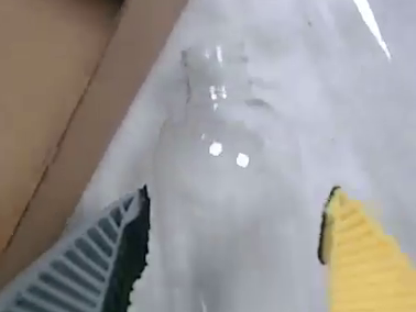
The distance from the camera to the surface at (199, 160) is 0.165 m.
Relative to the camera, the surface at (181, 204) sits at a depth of 0.170 m.
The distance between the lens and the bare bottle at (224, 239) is 0.170 m.
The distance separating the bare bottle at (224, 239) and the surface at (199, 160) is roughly 0.029 m.
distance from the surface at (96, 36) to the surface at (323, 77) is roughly 0.078 m
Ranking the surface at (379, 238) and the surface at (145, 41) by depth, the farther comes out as the surface at (145, 41).
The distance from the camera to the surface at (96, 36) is 0.168 m.
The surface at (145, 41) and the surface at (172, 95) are 0.025 m apart.
